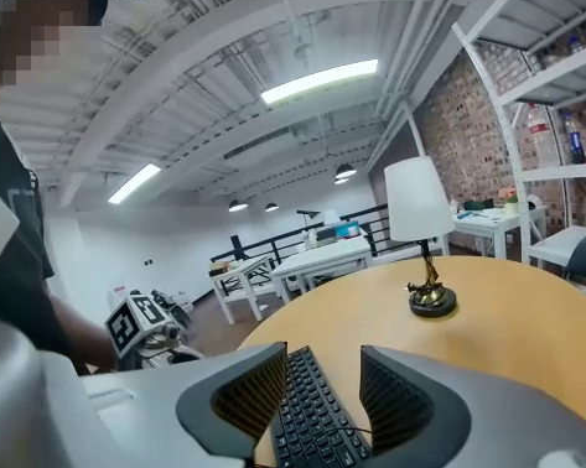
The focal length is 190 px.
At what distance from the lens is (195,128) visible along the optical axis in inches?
106.91

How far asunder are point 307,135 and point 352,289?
3.78 metres

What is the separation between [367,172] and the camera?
4949mm

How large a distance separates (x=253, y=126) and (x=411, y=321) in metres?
3.42

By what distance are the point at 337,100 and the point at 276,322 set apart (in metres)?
3.17

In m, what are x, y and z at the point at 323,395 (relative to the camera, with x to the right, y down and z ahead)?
(0.047, 0.293, 0.264)

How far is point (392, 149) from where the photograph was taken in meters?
3.95

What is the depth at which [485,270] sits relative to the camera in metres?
0.42

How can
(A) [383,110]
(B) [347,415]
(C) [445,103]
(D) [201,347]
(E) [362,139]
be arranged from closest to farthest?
1. (B) [347,415]
2. (C) [445,103]
3. (D) [201,347]
4. (A) [383,110]
5. (E) [362,139]

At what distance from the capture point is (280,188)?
210.52 inches

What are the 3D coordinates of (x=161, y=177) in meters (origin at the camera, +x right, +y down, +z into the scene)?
(-2.774, -1.214, 3.596)

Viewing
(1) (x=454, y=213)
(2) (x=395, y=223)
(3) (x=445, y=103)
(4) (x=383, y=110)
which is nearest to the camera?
(2) (x=395, y=223)

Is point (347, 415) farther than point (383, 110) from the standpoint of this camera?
No

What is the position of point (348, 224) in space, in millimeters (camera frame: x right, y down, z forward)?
(616, -111, 2022)

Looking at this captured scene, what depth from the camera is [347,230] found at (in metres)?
2.00

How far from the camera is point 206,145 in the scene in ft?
10.62

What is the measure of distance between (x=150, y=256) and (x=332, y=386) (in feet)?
15.82

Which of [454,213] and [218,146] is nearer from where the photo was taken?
[454,213]

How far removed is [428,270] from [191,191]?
20.630 ft

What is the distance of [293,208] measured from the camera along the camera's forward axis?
5.34 meters

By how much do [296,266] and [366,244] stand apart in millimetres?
579

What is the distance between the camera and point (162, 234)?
14.009ft

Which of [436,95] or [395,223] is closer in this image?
[395,223]
